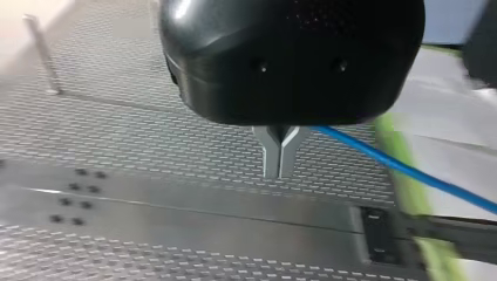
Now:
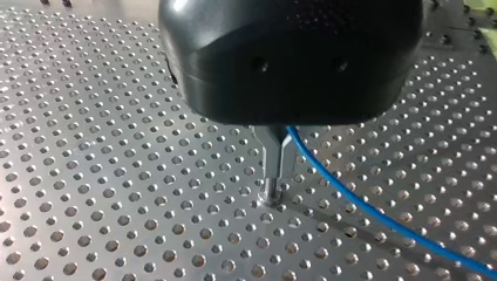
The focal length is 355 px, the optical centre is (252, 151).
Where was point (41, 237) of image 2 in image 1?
out of view
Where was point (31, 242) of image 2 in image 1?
out of view
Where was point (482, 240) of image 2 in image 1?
out of view
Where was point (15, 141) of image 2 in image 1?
out of view
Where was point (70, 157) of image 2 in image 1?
out of view
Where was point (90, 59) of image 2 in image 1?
out of view
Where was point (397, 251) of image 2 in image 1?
out of view
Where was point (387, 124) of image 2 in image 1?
out of view
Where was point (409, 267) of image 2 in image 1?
out of view
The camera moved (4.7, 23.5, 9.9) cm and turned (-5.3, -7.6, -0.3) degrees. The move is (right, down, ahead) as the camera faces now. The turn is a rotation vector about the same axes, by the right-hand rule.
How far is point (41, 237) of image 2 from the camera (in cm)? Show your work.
In image 1: out of view, so can't triangulate
Estimated depth ≈ 24.7 cm
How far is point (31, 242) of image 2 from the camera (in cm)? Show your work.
In image 1: out of view, so can't triangulate
Estimated depth ≈ 24.4 cm
